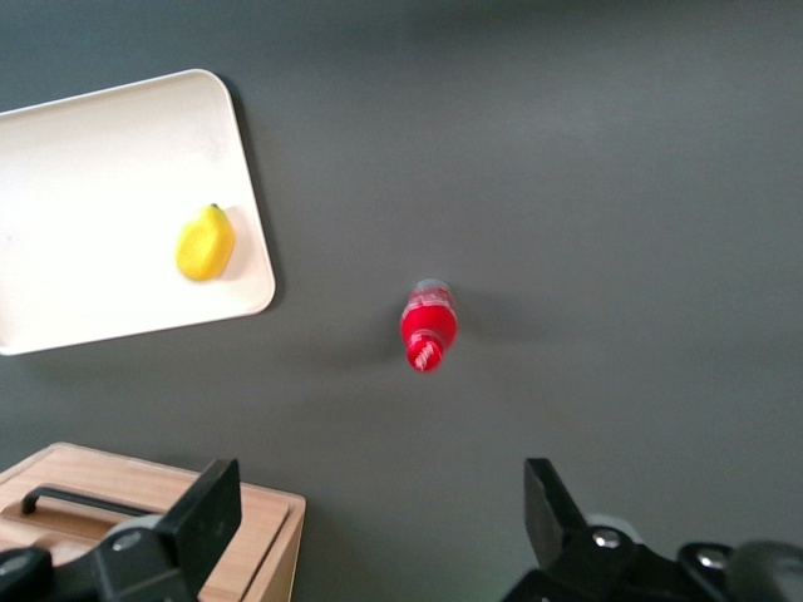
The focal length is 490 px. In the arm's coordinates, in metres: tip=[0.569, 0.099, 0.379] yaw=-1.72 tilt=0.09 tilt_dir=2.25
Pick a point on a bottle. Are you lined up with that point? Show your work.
Bottle: pixel (428, 316)
Where the gripper would land: (420, 285)
Gap right in the picture ≈ 0.010 m
Gap up in the picture ≈ -0.012 m
Picture right, in the arm's axes = (cos(yaw), sin(yaw)) = (cos(-1.72), sin(-1.72)) = (-0.149, -0.989)
Picture up, in the arm's axes = (-sin(yaw), cos(yaw)) = (0.989, -0.149)
Move = gap right × picture right + gap up × picture up = 0.010 × (-0.149, -0.989) + (-0.012) × (0.989, -0.149) = (-0.013, -0.008) m
Target = tip + move = (0.569, 0.099) + (-0.013, -0.008) = (0.556, 0.091) m
Length of the move = √((-0.013)² + (-0.008)²) = 0.015 m
Lined up (within 0.02 m)? 0.015 < 0.02, so yes
